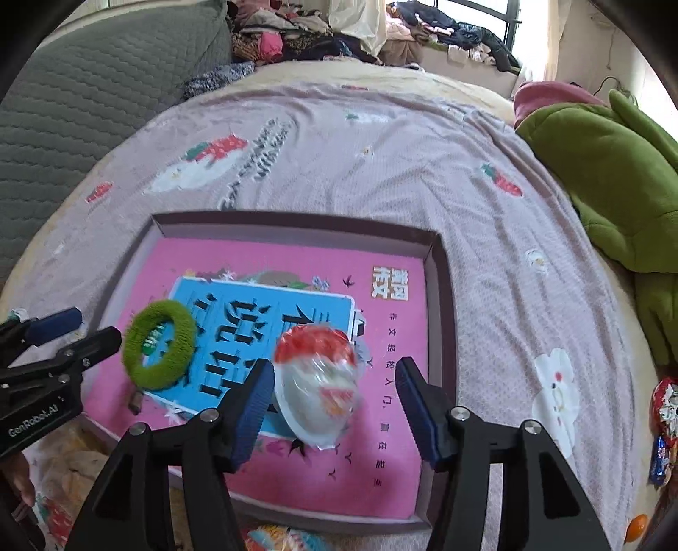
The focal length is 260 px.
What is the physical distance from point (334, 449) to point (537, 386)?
0.563ft

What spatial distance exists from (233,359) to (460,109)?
0.687m

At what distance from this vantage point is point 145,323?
17.9 centimetres

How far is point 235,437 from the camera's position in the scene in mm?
68

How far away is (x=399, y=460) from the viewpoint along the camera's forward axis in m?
0.141

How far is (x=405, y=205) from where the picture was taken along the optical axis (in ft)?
0.871

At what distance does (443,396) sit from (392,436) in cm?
8.3

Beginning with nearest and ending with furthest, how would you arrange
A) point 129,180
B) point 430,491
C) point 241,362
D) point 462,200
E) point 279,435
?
1. point 430,491
2. point 279,435
3. point 241,362
4. point 462,200
5. point 129,180

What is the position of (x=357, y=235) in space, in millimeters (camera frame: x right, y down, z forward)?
(18, -54, 223)

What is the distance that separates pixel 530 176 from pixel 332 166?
1.070ft

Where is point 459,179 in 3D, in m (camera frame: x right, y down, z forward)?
(0.163, -0.156, 0.293)

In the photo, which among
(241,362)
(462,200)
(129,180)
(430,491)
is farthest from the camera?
(129,180)

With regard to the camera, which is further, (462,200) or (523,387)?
(462,200)

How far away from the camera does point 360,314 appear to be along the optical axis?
19.8 centimetres

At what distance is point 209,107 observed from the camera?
1.542ft

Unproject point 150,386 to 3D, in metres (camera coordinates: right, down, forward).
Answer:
(-0.142, 0.069, 0.153)

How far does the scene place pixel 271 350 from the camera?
7.19 inches

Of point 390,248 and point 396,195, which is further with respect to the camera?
point 396,195

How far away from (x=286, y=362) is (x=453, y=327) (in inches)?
4.35

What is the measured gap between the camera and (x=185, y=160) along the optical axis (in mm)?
328

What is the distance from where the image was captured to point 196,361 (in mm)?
176

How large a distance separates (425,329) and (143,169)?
19.93 inches

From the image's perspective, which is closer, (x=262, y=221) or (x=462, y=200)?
(x=262, y=221)
